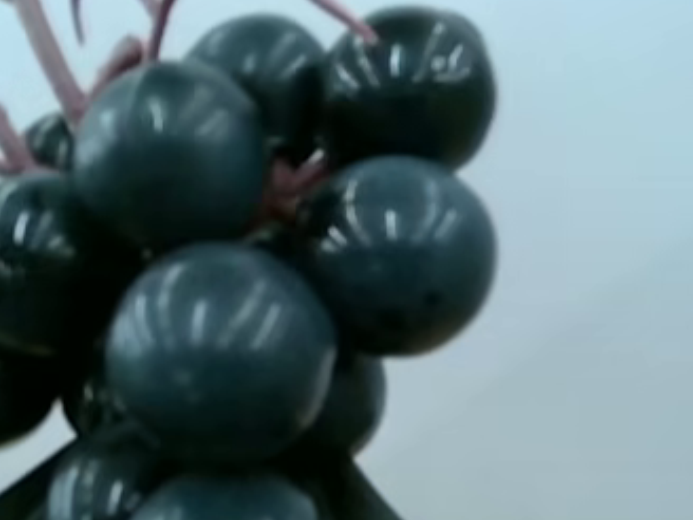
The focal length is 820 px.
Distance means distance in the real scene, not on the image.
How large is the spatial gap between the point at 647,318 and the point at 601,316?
21 millimetres

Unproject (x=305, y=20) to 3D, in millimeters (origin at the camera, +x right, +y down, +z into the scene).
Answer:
(-18, -104, 353)

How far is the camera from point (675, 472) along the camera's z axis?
0.426 meters

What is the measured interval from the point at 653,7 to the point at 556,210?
0.309ft

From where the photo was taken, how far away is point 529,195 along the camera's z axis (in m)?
0.373

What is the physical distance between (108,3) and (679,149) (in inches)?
10.19

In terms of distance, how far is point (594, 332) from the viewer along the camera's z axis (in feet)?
1.306

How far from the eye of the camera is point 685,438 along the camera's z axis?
0.416 m

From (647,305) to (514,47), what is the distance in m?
0.136

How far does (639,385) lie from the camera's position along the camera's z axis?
40.7 cm

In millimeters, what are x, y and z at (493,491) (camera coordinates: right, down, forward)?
(79, 126, 453)

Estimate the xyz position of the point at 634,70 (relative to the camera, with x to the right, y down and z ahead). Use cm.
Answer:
(11.8, -7.8, 34.0)

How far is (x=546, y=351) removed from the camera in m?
0.408

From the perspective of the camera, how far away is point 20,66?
387mm

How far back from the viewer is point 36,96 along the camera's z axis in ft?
1.285

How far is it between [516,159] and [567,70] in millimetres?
44

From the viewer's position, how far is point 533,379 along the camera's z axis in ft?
1.365
